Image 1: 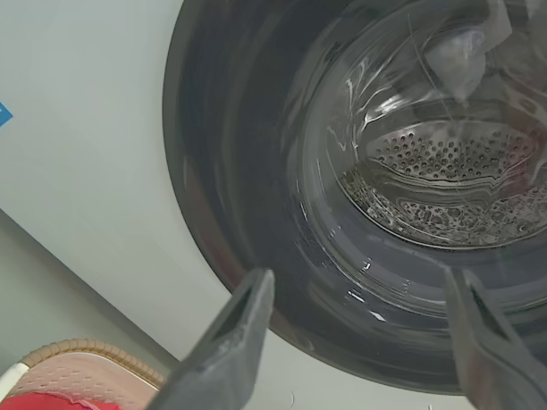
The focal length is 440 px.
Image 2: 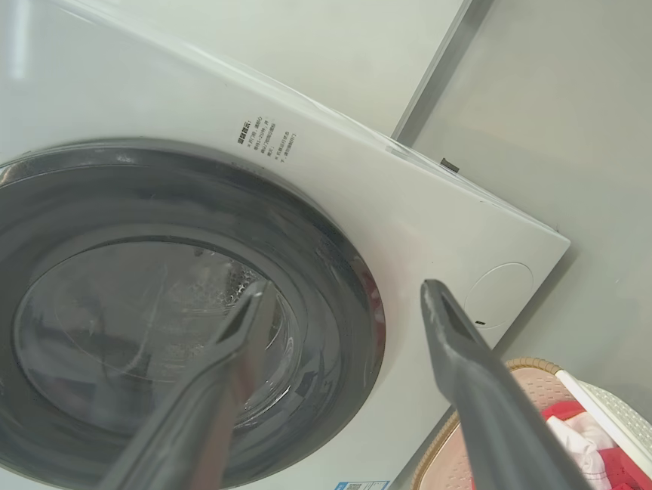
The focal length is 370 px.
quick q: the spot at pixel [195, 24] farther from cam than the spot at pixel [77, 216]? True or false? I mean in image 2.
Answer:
True.
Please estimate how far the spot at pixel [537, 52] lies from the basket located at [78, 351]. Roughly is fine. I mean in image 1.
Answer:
45 centimeters.
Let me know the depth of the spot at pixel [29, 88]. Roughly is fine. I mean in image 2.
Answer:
33 centimeters.
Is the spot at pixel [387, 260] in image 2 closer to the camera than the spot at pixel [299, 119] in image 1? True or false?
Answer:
False.
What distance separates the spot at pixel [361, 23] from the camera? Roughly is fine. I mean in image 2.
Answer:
88 centimeters.
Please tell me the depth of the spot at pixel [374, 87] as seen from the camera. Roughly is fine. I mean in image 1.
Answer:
35 centimeters.
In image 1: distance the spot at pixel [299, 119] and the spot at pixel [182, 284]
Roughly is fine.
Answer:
25 centimeters.
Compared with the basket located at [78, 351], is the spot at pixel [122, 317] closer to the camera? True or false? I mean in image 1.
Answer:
False.
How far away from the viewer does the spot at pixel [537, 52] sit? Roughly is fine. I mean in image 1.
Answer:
30 centimeters.
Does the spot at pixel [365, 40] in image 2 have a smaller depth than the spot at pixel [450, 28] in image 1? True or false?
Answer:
False.
